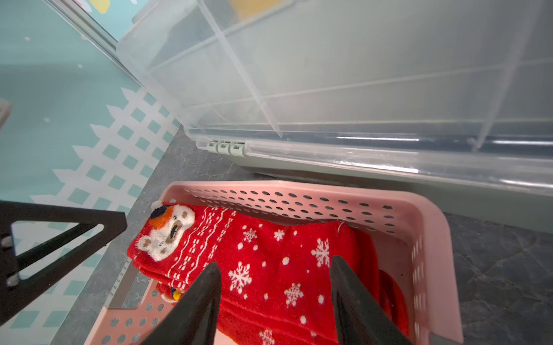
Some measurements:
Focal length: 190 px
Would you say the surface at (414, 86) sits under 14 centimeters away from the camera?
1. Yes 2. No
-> 1. Yes
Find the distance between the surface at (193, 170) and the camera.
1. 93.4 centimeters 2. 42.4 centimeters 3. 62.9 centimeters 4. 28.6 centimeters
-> 2. 42.4 centimeters
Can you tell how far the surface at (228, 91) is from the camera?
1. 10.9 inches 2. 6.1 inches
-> 2. 6.1 inches
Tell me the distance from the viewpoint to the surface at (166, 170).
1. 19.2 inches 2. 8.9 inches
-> 1. 19.2 inches
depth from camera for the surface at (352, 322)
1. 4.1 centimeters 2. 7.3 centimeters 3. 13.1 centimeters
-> 2. 7.3 centimeters
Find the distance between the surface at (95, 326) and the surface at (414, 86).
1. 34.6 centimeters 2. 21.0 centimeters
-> 1. 34.6 centimeters
